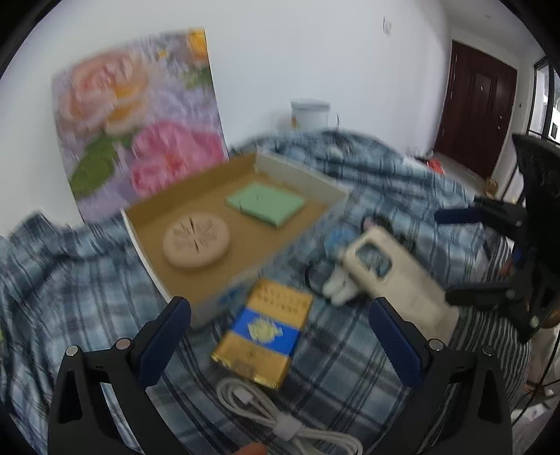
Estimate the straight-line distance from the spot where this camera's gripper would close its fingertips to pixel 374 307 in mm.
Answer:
58

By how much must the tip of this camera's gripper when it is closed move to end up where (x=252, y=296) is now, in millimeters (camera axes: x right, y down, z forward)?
(-23, 16, 46)

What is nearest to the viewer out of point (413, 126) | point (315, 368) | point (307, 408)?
point (307, 408)

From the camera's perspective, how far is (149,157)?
0.29m

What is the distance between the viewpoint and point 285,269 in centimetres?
22.4

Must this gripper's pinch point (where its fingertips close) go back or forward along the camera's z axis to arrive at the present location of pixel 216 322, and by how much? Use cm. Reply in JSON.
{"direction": "forward", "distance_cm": 4.4}

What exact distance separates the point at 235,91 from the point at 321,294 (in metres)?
0.49

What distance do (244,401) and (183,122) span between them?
395mm

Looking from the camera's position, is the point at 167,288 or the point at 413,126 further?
the point at 413,126

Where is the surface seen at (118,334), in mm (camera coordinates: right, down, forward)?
(-156, 95, 148)

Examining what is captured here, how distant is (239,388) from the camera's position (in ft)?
0.42

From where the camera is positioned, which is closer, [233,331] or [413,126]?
[233,331]

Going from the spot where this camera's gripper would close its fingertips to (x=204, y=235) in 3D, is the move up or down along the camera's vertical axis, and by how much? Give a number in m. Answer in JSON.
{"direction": "up", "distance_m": 0.036}

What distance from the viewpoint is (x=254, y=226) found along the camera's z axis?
0.27 metres

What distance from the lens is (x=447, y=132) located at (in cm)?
237.5

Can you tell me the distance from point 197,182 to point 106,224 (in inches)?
6.35

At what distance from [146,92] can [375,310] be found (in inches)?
16.29

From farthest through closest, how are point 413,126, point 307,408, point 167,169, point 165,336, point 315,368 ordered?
point 413,126, point 167,169, point 315,368, point 307,408, point 165,336

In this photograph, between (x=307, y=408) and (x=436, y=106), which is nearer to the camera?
(x=307, y=408)

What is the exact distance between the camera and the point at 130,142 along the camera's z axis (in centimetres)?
26.3

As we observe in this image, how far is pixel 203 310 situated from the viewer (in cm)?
15.7

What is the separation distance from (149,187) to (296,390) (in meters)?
0.36

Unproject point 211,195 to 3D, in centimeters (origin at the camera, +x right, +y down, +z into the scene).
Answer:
(-10.5, -6.2, 31.2)

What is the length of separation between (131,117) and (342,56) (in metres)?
0.73

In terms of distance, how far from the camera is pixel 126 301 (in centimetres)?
18.1

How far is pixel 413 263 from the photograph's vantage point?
0.19 metres

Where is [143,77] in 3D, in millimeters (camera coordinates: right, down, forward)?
(-227, -264, 228)
